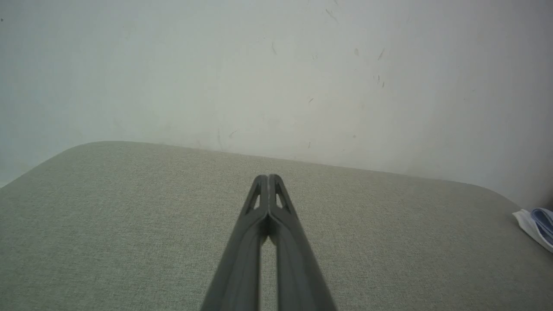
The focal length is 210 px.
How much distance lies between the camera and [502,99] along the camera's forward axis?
0.579m

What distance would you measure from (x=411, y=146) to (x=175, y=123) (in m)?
0.701

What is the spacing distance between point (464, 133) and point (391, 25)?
1.354 ft

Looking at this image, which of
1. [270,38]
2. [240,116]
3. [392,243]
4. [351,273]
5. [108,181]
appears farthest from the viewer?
[240,116]

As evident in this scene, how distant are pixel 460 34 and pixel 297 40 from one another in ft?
1.328

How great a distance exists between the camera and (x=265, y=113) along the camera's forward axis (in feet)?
1.917

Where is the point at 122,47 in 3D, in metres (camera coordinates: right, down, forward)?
(-0.366, -0.249, 0.498)

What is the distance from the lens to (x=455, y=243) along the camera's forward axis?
0.302 m

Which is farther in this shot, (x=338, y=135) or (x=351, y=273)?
(x=338, y=135)

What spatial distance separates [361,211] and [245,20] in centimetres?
46.4

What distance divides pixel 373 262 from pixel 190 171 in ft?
1.021

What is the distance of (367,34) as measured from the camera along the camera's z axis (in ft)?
1.625

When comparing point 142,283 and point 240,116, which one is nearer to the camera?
point 142,283

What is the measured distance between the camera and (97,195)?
0.295 metres

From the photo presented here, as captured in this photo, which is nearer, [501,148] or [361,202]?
[361,202]

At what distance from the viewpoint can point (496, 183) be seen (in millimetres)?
722

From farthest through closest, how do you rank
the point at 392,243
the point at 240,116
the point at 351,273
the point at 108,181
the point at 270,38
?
1. the point at 240,116
2. the point at 270,38
3. the point at 108,181
4. the point at 392,243
5. the point at 351,273

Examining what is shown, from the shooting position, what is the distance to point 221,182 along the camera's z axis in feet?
1.178

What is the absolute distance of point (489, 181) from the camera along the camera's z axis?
716 mm

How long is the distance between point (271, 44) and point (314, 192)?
36.1 centimetres

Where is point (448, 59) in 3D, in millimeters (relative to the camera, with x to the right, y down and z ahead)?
(446, -235, 524)

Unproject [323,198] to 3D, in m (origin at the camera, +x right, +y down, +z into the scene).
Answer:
(0.082, 0.079, 0.353)

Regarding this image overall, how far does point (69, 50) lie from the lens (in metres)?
0.497
